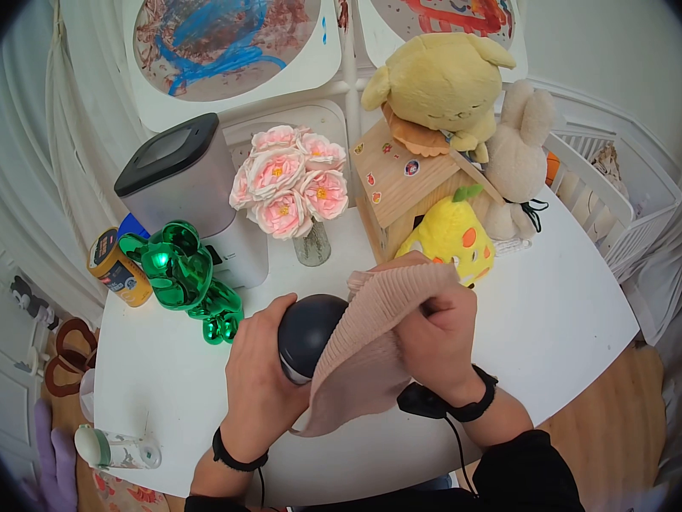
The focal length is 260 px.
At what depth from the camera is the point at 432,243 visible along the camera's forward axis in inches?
14.79

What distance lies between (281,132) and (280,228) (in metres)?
0.158

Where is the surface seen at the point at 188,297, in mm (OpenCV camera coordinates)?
(-223, 61, 334)

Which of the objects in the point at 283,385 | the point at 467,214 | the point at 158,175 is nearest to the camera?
the point at 283,385

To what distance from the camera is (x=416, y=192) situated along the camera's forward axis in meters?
0.352

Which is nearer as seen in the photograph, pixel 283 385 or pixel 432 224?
pixel 283 385

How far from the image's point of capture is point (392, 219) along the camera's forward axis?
14.91 inches

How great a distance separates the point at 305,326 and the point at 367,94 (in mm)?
294

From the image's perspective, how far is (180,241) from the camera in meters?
0.316

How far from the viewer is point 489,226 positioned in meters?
0.475

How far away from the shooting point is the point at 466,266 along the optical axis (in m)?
0.390

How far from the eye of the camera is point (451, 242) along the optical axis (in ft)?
1.189

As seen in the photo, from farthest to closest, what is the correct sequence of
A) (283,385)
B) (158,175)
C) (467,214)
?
(467,214) → (158,175) → (283,385)

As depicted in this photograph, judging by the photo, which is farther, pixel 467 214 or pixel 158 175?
pixel 467 214

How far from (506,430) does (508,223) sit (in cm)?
39.2

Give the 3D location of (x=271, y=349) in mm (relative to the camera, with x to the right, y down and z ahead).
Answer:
(-59, 79, 205)

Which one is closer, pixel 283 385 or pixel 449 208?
pixel 283 385

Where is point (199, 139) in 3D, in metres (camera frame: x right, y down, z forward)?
(-0.199, -0.161, 0.305)

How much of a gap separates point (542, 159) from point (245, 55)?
58.7 cm

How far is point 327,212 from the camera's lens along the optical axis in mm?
377

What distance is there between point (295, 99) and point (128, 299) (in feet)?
2.024

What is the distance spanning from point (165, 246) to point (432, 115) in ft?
1.251

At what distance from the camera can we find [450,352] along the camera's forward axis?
0.175 metres
